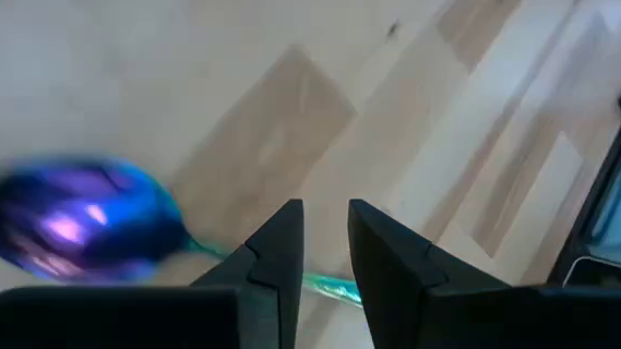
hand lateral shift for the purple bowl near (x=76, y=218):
Left 0.084 meters.
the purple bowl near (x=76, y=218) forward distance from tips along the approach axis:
0.007 meters.
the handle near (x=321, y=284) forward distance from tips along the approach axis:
0.043 meters.
